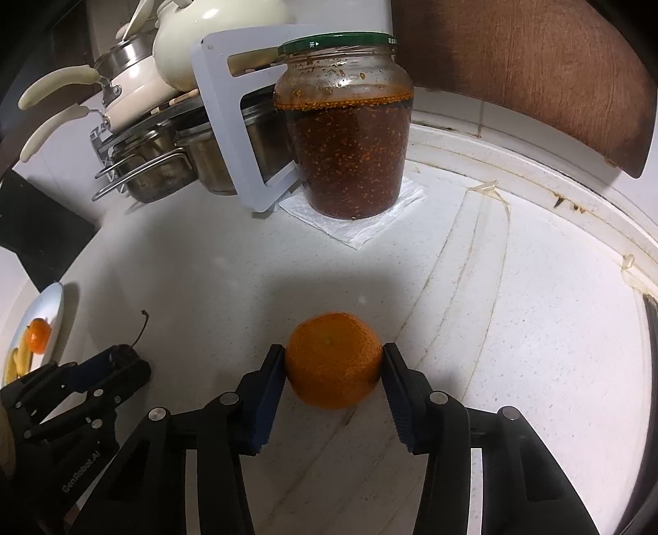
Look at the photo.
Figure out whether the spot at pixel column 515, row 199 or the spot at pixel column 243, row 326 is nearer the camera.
spot at pixel column 243, row 326
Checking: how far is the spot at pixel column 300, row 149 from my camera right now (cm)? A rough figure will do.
16
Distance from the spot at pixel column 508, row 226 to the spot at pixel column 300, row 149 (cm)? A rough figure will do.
19
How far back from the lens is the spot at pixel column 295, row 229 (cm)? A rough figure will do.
21
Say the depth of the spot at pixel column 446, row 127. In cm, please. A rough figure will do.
23
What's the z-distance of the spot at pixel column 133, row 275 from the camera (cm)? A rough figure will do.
21
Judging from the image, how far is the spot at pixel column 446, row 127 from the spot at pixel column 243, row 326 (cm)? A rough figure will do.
28
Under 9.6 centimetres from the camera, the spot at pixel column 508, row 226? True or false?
False
